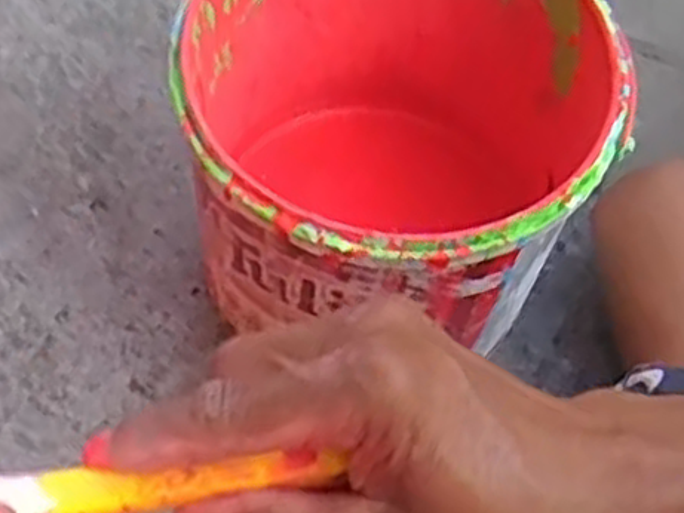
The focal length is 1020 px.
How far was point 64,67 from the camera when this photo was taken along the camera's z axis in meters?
0.636

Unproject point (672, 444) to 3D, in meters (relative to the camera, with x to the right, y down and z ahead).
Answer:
(0.087, 0.049, 0.270)

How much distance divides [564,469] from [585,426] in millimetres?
16

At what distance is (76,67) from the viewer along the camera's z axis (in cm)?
63.5

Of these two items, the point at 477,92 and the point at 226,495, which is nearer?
the point at 226,495

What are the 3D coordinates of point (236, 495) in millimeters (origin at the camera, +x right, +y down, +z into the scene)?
(-27, 61, 266)

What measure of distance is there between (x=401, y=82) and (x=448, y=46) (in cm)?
4.4

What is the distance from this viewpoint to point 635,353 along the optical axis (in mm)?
490

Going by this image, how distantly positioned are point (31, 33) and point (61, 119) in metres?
0.073

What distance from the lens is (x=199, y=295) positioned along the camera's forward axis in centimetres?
56.9

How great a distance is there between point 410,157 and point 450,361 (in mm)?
352

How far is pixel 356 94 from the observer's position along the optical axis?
588 millimetres

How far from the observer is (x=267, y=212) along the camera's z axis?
378 millimetres

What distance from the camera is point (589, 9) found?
1.453 ft

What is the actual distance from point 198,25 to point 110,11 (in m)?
0.248

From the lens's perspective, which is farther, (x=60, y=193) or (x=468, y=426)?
(x=60, y=193)

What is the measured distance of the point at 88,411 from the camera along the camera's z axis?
53.4 cm

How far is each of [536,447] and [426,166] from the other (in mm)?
356

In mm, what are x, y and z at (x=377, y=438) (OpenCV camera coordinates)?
(8, 43, 244)

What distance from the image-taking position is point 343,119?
59.2cm
